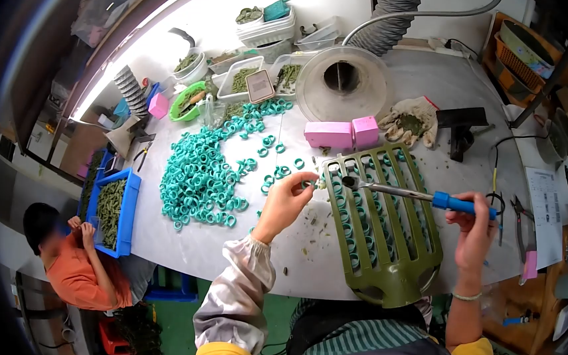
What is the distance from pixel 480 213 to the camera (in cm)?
17.4

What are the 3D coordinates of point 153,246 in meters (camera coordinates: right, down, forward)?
(-0.466, 0.229, 0.583)

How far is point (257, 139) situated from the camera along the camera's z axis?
1.933 ft

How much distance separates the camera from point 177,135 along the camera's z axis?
0.752 metres

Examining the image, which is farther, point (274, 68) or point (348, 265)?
point (274, 68)

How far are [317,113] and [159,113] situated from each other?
0.794 meters

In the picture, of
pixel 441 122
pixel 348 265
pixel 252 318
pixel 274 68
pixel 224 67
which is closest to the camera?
pixel 252 318

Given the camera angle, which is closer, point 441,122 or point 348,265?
point 348,265

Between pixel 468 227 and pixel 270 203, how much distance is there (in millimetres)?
344

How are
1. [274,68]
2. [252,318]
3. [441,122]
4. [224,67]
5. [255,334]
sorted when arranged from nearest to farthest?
[255,334], [252,318], [441,122], [274,68], [224,67]

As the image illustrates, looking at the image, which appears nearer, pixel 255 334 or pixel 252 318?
pixel 255 334

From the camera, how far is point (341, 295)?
0.367 metres

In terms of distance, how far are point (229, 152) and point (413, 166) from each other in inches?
19.86

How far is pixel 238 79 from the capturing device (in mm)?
729

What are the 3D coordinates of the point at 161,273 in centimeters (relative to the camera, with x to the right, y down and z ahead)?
(-110.4, 81.2, 142.1)

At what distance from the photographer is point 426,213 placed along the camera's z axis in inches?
12.87

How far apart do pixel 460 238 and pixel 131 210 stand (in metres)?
1.037

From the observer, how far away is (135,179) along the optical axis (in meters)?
0.726

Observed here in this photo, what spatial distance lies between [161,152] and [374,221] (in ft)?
2.723

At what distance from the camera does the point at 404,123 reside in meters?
0.453

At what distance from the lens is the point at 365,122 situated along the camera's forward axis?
42.1cm

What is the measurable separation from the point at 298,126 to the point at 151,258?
65.5cm

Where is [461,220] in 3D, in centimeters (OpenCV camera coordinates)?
(27.3, 6.1, 22.1)
